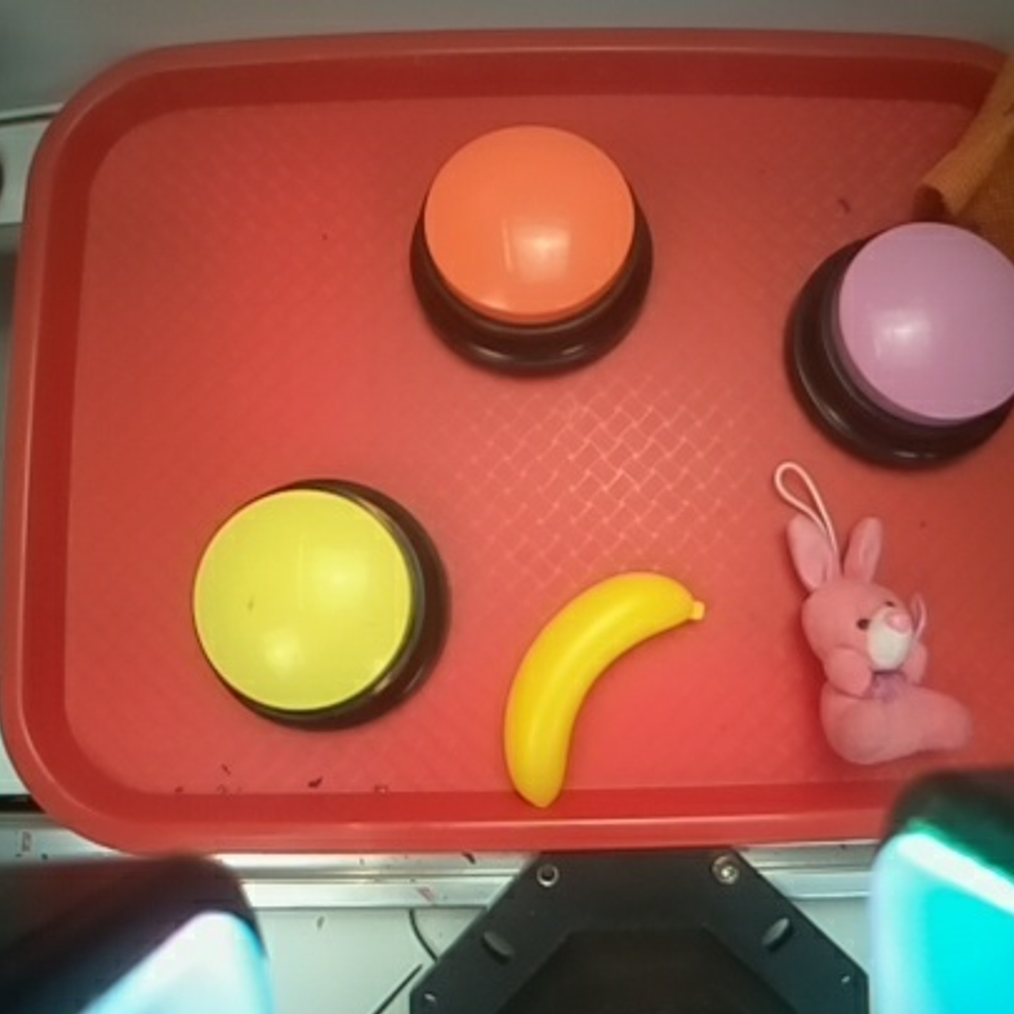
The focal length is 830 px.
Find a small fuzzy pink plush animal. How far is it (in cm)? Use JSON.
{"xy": [877, 713], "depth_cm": 29.4}
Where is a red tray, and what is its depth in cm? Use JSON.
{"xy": [223, 338], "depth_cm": 32.6}
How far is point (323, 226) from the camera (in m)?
0.33
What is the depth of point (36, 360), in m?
0.31
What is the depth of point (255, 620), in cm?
27.4
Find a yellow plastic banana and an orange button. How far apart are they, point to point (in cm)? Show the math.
Yellow plastic banana: at (628, 610), depth: about 30.0 cm
Orange button: at (528, 211), depth: about 29.1 cm
Offset in the image plane: about 14.7 cm
Depth offset = 30.0 - 29.1 = 0.9 cm
Distance = sqrt(offset in the image plane^2 + depth offset^2) = sqrt(14.7^2 + 0.9^2) = 14.7 cm
